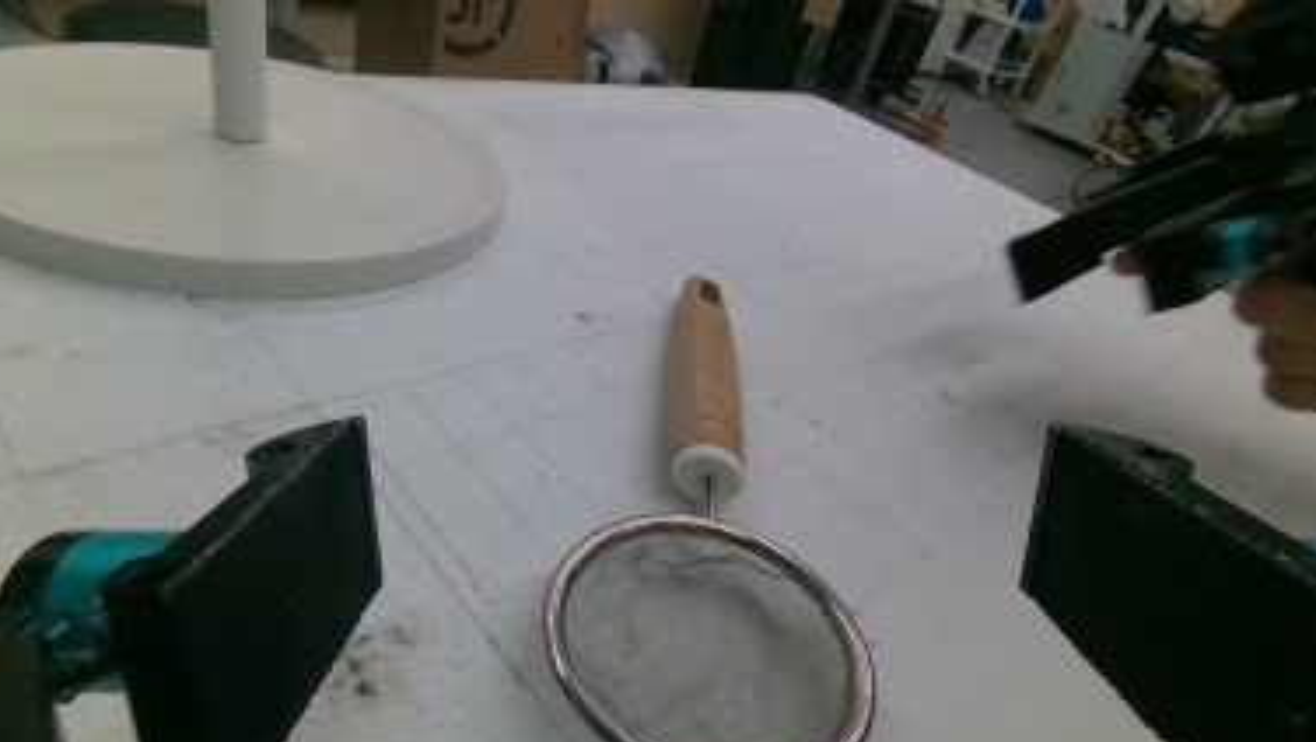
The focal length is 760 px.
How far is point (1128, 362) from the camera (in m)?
0.386
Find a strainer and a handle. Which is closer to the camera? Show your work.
Strainer: pixel (708, 659), depth ≈ 17.2 cm
Handle: pixel (708, 376), depth ≈ 23.1 cm
Comparison: 17.2 < 23.1
Closer: strainer
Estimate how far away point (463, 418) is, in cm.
21.6
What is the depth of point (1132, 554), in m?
0.073
